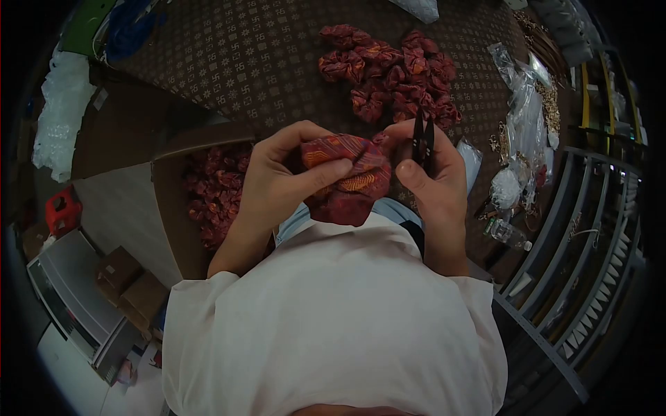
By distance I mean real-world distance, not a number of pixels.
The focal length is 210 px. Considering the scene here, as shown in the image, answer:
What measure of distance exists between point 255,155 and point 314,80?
1.187 feet

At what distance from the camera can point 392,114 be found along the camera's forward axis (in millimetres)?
467

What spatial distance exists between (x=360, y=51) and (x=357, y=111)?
152 mm

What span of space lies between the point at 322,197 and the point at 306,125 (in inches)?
2.97

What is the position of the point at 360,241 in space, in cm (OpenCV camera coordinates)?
(3.1, 3.6, 23.6)

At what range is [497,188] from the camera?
54.9 cm

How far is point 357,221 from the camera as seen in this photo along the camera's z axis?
0.752 ft

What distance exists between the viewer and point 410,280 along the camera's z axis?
0.600 feet

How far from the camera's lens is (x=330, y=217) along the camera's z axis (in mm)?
228

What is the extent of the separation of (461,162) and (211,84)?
0.538m

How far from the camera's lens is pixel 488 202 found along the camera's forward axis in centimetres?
57.8

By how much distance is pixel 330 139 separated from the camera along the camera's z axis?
6.34 inches

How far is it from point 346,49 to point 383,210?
379 mm

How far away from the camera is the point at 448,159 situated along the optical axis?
0.165m

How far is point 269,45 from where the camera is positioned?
38.5 centimetres

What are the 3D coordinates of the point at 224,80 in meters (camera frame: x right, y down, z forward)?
(-0.259, -0.310, 0.398)

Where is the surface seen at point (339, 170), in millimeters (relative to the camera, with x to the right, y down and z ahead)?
(6, -32, 175)

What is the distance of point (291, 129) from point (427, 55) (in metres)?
0.536
